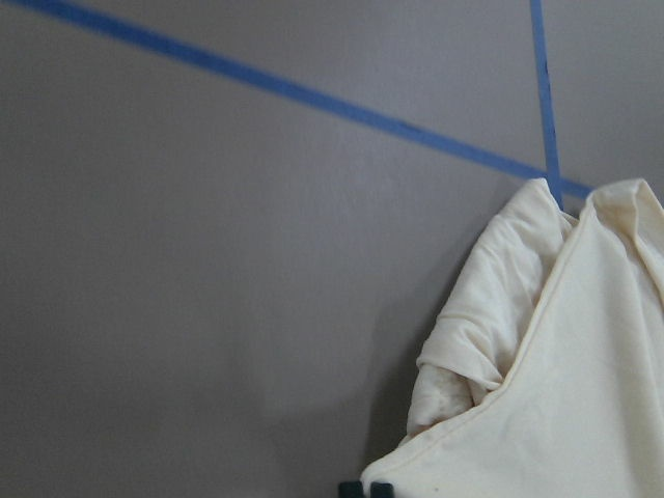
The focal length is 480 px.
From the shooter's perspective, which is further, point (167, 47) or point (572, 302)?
point (572, 302)

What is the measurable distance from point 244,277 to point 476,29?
9.15 inches

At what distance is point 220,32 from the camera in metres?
0.238

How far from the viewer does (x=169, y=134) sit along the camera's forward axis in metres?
0.211

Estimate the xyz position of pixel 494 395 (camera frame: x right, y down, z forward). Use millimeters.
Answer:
(72, 64, 214)

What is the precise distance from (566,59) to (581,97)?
0.101ft

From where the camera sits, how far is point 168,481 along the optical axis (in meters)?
0.168

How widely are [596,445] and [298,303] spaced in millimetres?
174

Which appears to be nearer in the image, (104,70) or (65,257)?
(65,257)

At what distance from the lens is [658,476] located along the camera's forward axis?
25.2 centimetres

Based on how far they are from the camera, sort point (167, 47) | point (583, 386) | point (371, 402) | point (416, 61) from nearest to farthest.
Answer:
point (371, 402)
point (167, 47)
point (583, 386)
point (416, 61)

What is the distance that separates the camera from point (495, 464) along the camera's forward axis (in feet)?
0.696

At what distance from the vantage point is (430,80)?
282 millimetres

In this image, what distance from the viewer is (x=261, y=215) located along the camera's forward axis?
21.4 cm

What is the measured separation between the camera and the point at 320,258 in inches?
8.54

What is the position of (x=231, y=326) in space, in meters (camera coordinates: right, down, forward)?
(-0.040, 0.030, 0.193)

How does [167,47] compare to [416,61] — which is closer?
[167,47]

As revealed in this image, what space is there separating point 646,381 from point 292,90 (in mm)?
246

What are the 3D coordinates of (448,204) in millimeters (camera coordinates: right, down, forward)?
(61, -25, 255)

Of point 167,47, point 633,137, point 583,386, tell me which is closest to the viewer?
point 167,47

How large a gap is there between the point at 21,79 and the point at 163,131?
58 millimetres

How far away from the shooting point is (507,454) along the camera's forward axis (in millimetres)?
217

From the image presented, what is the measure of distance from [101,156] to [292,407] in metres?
0.128
